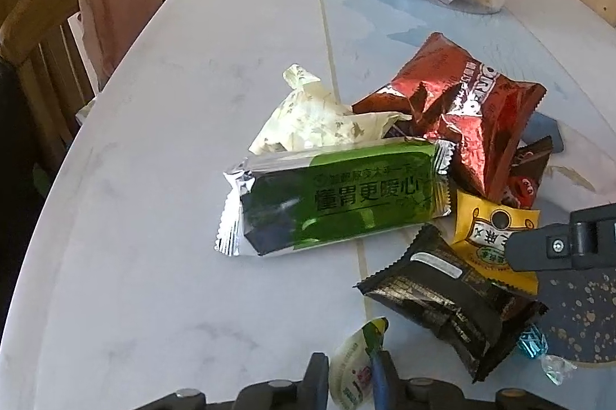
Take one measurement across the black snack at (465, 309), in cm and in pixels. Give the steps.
True size ≈ 6.8 cm
Edge pixels: (400, 258), (514, 347)
Size in pixels = √((514 - 400)² + (347 - 258)²) = 145 px
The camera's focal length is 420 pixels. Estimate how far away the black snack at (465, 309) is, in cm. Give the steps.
Depth = focal length × true size / size in pixels = 420 × 6.8 / 145 = 19.7 cm
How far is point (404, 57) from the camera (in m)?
0.36
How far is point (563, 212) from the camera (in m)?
0.27
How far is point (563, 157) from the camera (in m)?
0.31
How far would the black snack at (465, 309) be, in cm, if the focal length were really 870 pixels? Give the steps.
Depth = focal length × true size / size in pixels = 870 × 6.8 / 145 = 40.8 cm
